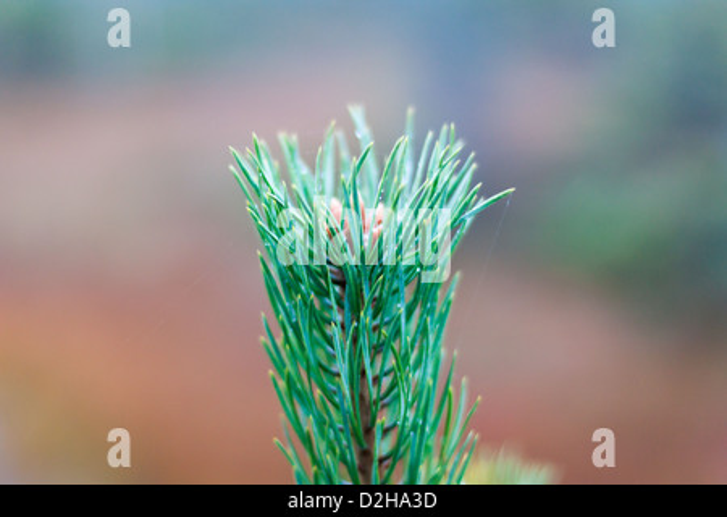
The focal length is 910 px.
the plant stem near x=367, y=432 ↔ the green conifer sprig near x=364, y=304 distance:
3.8 centimetres
